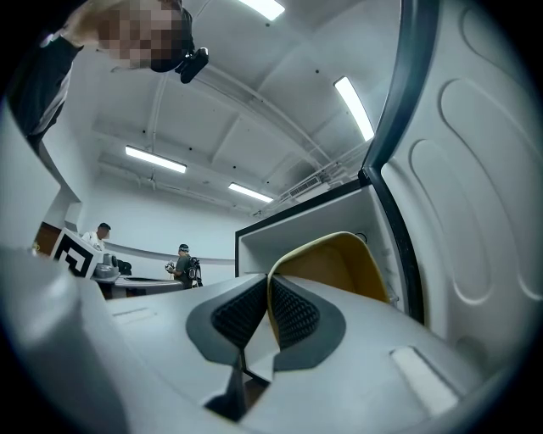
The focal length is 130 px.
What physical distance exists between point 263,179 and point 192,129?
2080mm

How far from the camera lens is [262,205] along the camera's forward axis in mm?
4233

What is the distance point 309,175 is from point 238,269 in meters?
3.470

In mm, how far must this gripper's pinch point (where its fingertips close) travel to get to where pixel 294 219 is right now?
194

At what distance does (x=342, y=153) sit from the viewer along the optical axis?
2834mm

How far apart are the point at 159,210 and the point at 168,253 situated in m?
1.070

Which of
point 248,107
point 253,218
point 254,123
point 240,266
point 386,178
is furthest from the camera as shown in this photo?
point 253,218

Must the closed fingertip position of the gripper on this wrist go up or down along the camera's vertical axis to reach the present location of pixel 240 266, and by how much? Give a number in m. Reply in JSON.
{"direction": "down", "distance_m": 0.109}

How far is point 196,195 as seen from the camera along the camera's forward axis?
3.143m

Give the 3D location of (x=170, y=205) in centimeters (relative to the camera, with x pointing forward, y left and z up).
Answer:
(282.9, 258.2, 16.2)

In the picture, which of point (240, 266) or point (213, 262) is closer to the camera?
point (240, 266)

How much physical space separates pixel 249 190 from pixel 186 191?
170.0 centimetres

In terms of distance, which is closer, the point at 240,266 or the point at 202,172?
the point at 240,266

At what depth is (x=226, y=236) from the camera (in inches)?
141.36

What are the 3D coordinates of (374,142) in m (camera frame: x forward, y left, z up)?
(0.129, -0.135, 0.090)

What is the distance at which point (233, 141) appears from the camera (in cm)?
235.3

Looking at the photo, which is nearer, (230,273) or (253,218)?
(230,273)

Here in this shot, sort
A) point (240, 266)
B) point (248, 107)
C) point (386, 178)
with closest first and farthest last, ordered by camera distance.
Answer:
point (386, 178) → point (240, 266) → point (248, 107)

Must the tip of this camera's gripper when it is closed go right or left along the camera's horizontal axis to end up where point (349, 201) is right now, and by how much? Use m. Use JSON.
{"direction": "right", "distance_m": 0.156}

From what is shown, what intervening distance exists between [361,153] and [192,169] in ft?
13.063

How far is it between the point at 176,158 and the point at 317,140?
299.3cm

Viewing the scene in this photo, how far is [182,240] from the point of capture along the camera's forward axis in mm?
2794

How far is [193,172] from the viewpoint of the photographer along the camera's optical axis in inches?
106.87

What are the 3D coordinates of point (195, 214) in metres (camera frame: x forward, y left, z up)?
(3.204, 2.051, -0.060)

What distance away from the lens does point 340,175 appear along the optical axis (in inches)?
106.08

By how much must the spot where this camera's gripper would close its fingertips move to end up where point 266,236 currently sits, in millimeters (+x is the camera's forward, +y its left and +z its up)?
(259, 5, -17)

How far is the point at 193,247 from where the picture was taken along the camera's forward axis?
2.917 m
